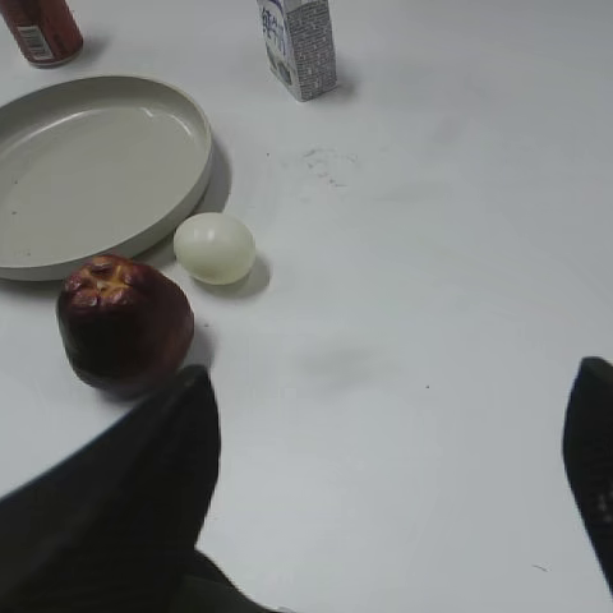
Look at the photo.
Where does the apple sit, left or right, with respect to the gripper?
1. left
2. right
1. left
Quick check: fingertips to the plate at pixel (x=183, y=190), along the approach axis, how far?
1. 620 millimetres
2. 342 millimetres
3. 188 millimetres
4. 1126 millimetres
2. 342 millimetres
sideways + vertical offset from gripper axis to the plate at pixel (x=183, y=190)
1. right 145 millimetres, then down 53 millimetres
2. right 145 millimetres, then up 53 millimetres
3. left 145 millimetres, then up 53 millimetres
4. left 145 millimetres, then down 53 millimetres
4. left 145 millimetres, then down 53 millimetres
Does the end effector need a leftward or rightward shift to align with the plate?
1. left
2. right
1. left
